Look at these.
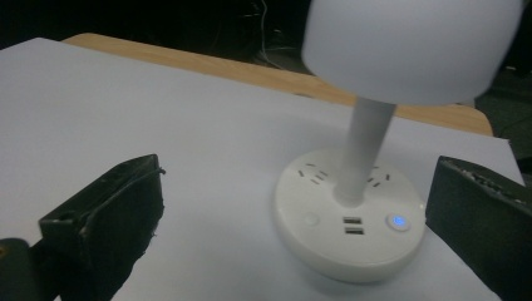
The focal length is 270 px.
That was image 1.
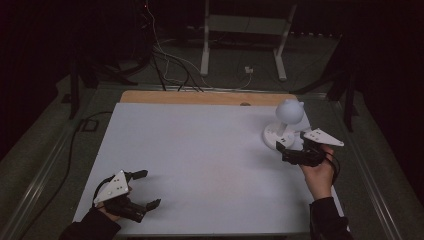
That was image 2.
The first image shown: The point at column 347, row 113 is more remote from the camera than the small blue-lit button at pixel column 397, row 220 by 0.15 m.
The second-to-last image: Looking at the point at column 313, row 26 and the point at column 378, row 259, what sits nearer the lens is the point at column 313, row 26.
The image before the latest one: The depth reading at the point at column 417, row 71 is 0.11 m.
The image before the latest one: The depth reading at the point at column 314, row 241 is 0.19 m.
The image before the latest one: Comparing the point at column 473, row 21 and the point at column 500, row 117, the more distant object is the point at column 500, row 117.
